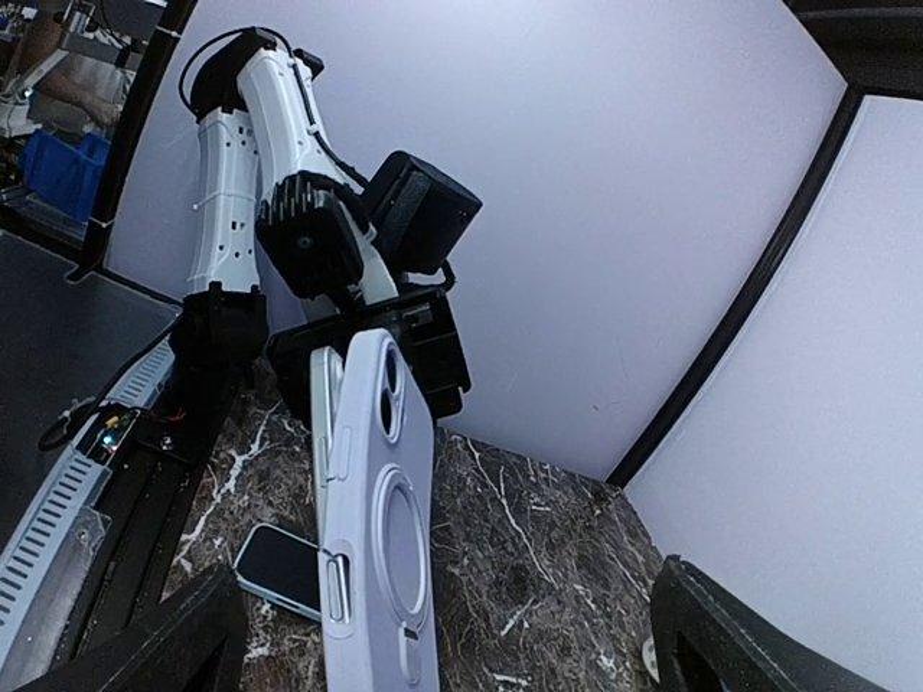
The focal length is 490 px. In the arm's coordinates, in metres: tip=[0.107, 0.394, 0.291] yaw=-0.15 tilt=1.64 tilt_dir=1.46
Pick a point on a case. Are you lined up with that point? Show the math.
Case: pixel (377, 584)
Going straight down, the gripper lands at: (386, 663)
Gap right in the image ≈ -0.006 m
Gap up in the image ≈ 0.022 m
Image right, in the arm's axes = (cos(yaw), sin(yaw)) = (cos(-0.15), sin(-0.15)) = (0.989, -0.149)
Image up, in the arm's axes = (-sin(yaw), cos(yaw)) = (0.149, 0.989)
Move = gap right × image right + gap up × image up = -0.006 × (0.989, -0.149) + 0.022 × (0.149, 0.989) = (-0.003, 0.023) m
Target = tip + move = (0.107, 0.394) + (-0.003, 0.023) = (0.104, 0.417) m
Distance to move = √((-0.003)² + 0.023²) = 0.023 m
Lined up (within 0.02 m)? 0.023 ≥ 0.02, so no
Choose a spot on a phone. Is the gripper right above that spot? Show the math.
Phone: pixel (277, 562)
Going straight down, the gripper lands at: (386, 663)
Gap right in the image ≈ -0.016 m
Gap up in the image ≈ 0.219 m
Image right, in the arm's axes = (cos(yaw), sin(yaw)) = (cos(-0.15), sin(-0.15)) = (0.989, -0.149)
Image up, in the arm's axes = (-sin(yaw), cos(yaw)) = (0.149, 0.989)
Move = gap right × image right + gap up × image up = -0.016 × (0.989, -0.149) + 0.219 × (0.149, 0.989) = (0.017, 0.219) m
Target = tip + move = (0.107, 0.394) + (0.017, 0.219) = (0.124, 0.613) m
Distance to move = √(0.017² + 0.219²) = 0.220 m
Lined up (within 0.02 m)? 0.220 ≥ 0.02, so no
